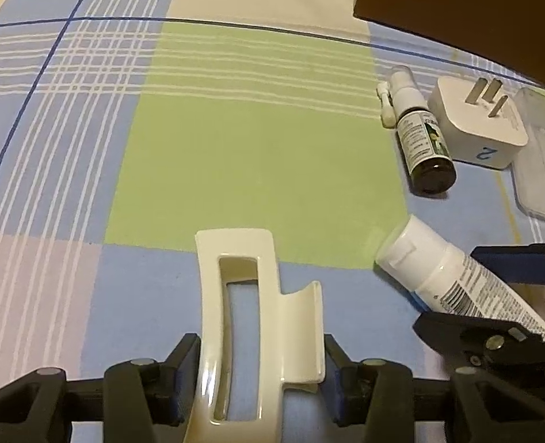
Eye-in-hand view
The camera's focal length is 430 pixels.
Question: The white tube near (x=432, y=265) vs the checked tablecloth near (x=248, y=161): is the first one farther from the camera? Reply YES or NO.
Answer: NO.

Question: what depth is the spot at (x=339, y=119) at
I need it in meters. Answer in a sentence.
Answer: From the viewpoint of this photo, the spot at (x=339, y=119) is 0.242 meters away.

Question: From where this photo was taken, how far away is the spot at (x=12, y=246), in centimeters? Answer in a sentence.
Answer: From where the picture was taken, the spot at (x=12, y=246) is about 17.8 centimeters away.

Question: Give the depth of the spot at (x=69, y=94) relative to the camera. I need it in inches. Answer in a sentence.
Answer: The depth of the spot at (x=69, y=94) is 8.9 inches.

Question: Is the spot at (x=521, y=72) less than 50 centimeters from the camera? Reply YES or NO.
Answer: YES.

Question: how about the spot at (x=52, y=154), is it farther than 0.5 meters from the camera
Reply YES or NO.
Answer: NO.

